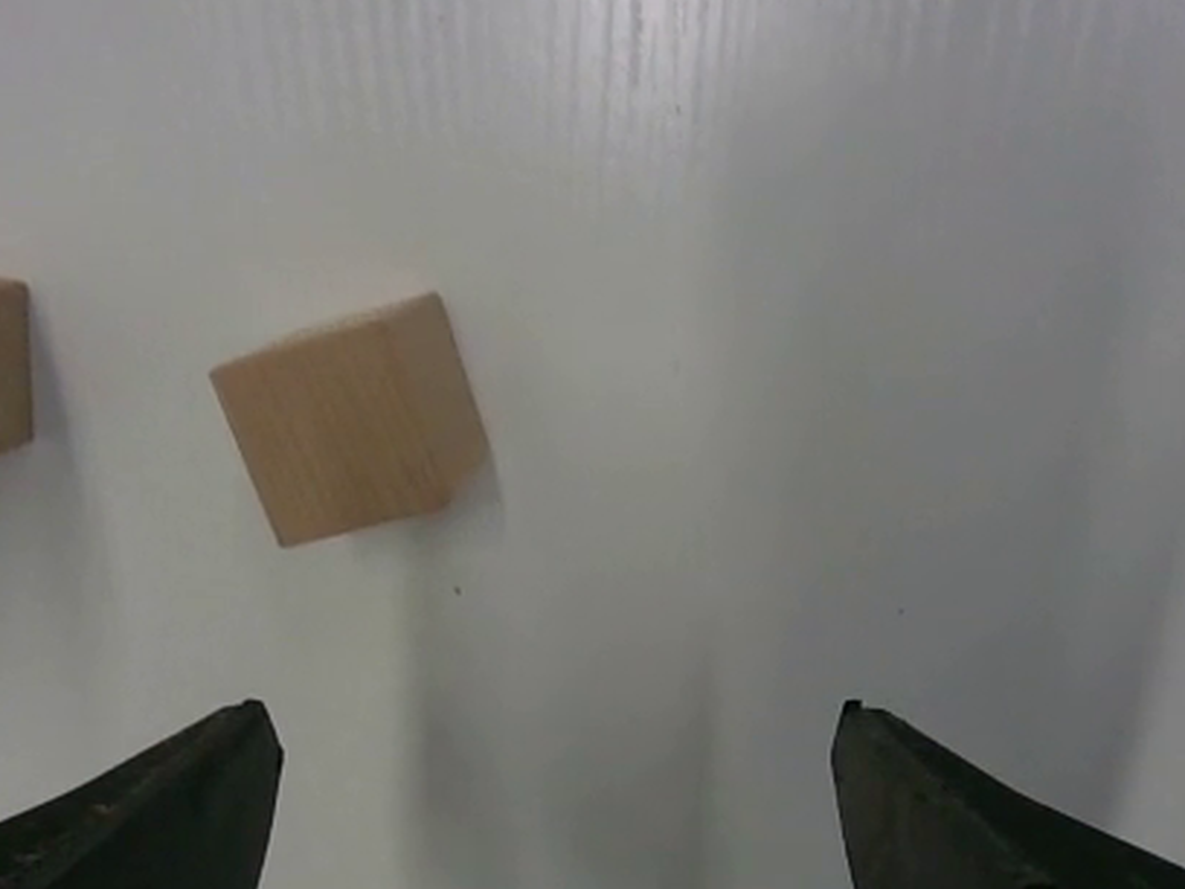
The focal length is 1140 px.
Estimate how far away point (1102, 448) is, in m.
0.182
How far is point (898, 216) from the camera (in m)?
0.173
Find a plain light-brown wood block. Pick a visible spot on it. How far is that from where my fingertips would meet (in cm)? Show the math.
Where the fingertips would meet: at (549, 738), depth ~ 14.9 cm
Plain light-brown wood block: at (352, 422), depth ~ 16.8 cm
Forward = object depth - fingertip depth = 16.8 - 14.9 = 1.9 cm
Right of the fingertips ~ -3.0 cm
Down from the fingertips ~ -4.4 cm
Distance = sqrt(forward**2 + right**2 + down**2) = sqrt(1.9**2 + (-3.0)**2 + (-4.4)**2) = 5.7 cm
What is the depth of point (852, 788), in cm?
14.1
